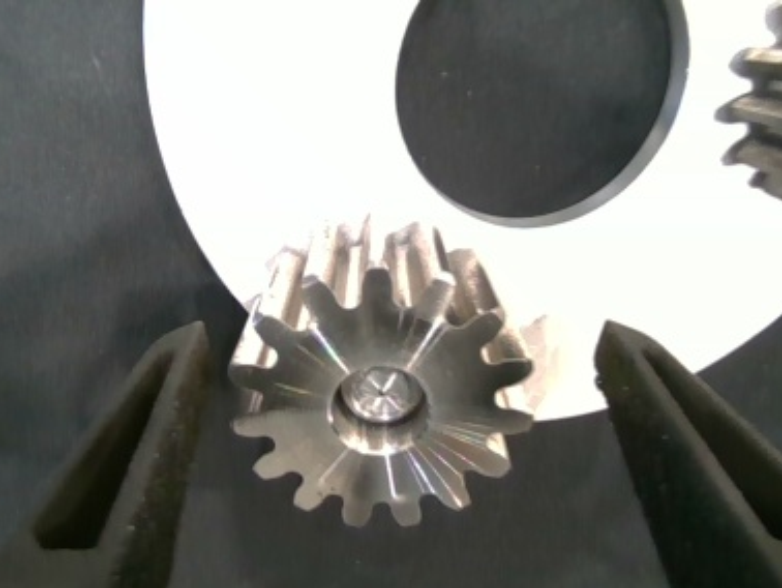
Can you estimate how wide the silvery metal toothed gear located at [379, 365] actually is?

Maybe 4.8 cm.

